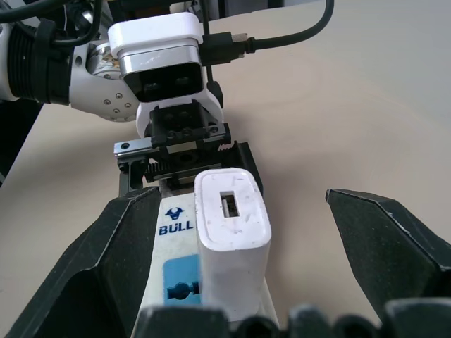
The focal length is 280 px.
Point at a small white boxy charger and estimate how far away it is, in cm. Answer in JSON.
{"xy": [234, 228], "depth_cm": 10.9}
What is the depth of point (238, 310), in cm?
12.5
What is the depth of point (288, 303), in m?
0.153
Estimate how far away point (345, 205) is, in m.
0.092
